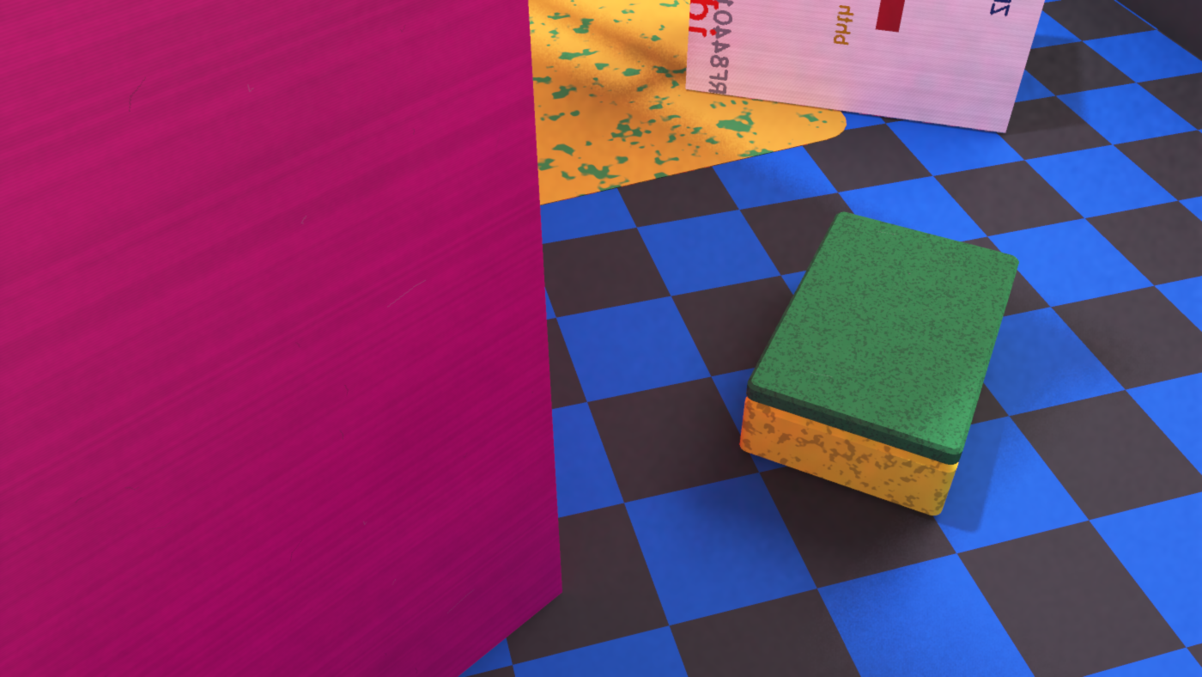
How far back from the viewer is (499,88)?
16.0cm

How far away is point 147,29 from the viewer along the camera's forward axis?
0.385ft

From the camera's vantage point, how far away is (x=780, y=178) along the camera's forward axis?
0.40m

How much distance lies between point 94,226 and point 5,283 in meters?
0.01

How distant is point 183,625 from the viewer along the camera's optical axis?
170 mm

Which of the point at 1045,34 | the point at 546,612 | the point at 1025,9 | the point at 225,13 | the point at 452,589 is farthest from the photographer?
the point at 1045,34

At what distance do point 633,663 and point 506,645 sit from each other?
3.1 centimetres

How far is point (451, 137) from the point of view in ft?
0.52

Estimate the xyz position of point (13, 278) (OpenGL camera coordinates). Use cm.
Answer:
(-6.8, 0.7, -12.1)

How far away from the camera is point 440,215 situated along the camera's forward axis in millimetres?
165

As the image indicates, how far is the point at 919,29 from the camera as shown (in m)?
0.40

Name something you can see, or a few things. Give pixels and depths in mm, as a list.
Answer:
- sponge (880, 361): 283 mm

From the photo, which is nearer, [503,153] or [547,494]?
[503,153]

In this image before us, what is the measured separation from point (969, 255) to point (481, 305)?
0.19 metres

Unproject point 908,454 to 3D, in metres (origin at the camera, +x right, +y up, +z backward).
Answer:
(0.079, -0.030, -0.267)

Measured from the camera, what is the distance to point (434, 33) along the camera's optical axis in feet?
0.48

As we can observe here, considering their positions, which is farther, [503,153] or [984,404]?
[984,404]

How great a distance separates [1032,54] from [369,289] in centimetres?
39.6
